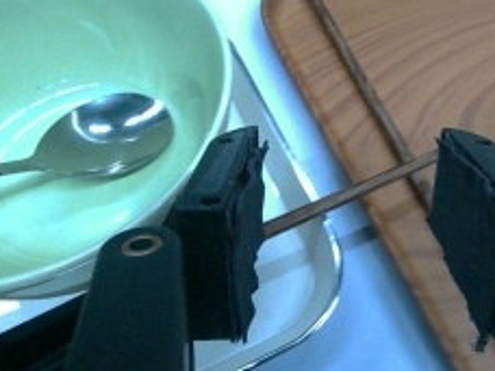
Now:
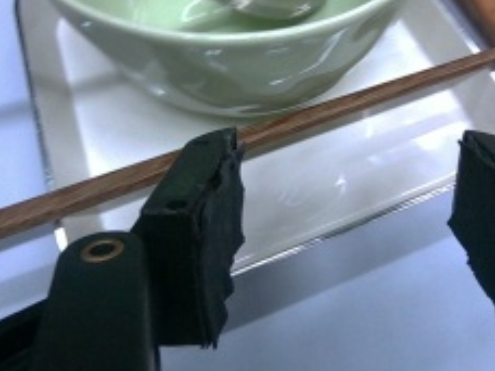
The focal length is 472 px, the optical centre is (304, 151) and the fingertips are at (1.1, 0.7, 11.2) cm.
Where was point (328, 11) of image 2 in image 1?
[170, 158]
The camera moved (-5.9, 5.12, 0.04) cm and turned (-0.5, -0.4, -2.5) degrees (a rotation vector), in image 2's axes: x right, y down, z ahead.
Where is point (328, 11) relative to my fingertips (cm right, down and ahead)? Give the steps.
Same point in image 1: (170, 158)
Lens distortion: small
With the camera's turn undone = (170, 158) rotated by (0.5, 0.4, 2.5) degrees = (173, 148)
Disparity in x = 173 - 328 = -155 px
Pixels from centre = 173 - 304 = -131 px
Depth = (focal length × move right - pixels from centre × move ahead) / disparity = (472 × (-5.9) - (-131) × 0.04) / (-155) = (-2784.8 - (-5.24)) / (-155) = -2779.56 / (-155) = 17.9 cm
Right of the camera = (x - centre x) × depth / focal length = (328 - 304) × 17.9 / 472 = 0.9 cm
Down from the camera = (y - centre y) × depth / focal length = (11 - 151) × 17.9 / 472 = -5.3 cm
Offset = (right, down, depth) - fingertips = (0.9, -5.3, 17.9) - (1.1, 0.7, 11.2) = (-0.2, -6.0, 6.7) cm
Would closing now pinch that exact spot? no
